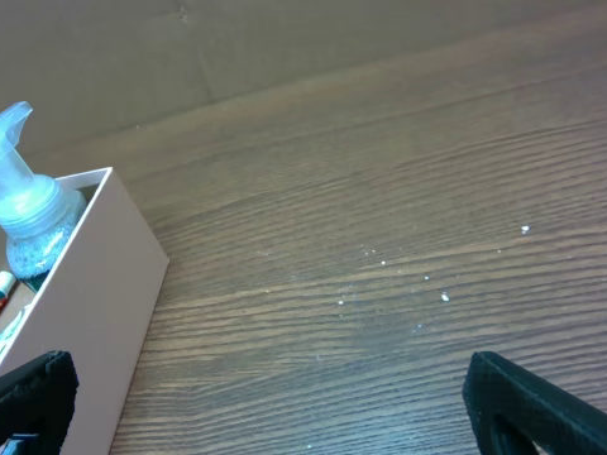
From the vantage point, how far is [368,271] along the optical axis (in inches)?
12.16

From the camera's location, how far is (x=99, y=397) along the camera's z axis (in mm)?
241

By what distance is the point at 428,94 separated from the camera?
0.48 metres

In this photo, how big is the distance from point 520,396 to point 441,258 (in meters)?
0.23

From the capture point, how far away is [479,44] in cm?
54.1

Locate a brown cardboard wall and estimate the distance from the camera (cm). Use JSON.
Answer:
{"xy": [55, 52], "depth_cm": 52.0}

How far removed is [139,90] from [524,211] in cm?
50.7

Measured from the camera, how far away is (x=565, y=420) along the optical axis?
6.7 centimetres

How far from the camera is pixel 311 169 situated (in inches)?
16.51

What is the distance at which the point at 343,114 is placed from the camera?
0.49m

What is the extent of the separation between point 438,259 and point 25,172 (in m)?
0.28

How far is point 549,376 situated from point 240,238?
0.24 m

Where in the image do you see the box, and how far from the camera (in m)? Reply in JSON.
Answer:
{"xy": [110, 317], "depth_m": 0.264}

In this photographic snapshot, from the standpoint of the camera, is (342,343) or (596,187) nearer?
(342,343)

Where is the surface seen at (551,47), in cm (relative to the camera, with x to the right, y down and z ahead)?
(28.2, -20.6, 49.3)

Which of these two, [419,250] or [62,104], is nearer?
[419,250]

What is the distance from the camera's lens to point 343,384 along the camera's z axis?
24.8 centimetres

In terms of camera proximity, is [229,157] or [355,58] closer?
[229,157]

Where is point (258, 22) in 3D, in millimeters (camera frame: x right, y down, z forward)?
(-59, -267, 527)
